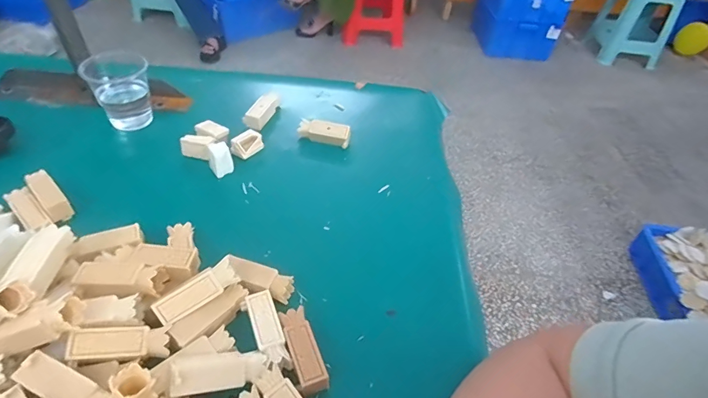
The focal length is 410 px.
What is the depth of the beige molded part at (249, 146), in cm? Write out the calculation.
Endpoints: (231, 153), (261, 135)
True size ~ 4.1 cm
Apparent size = sqrt((261 - 231)**2 + (153 - 135)**2) = 35 px
Depth = focal length * true size / apparent size = 410 * 4.1 / 35 = 48.0 cm
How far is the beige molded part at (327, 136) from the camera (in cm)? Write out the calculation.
Endpoints: (297, 127), (350, 139)
True size ~ 6.6 cm
Apparent size = sqrt((350 - 297)**2 + (139 - 127)**2) = 54 px
Depth = focal length * true size / apparent size = 410 * 6.6 / 54 = 50.1 cm
